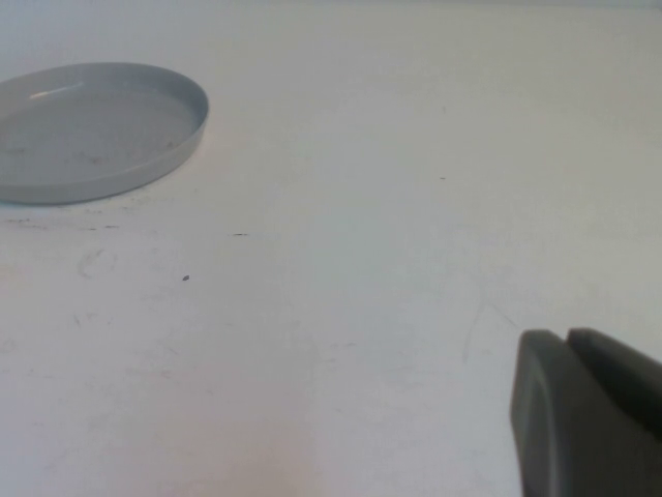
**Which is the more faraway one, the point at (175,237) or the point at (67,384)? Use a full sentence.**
Of the point at (175,237) and the point at (67,384), the more remote from the camera is the point at (175,237).

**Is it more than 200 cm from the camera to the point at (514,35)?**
no

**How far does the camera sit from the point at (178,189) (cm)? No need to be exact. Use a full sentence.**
The point at (178,189) has a depth from the camera of 41 cm.

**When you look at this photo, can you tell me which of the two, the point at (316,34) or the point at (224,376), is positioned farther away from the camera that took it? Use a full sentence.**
Of the two, the point at (316,34) and the point at (224,376), the farther is the point at (316,34).

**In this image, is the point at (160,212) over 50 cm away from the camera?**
no

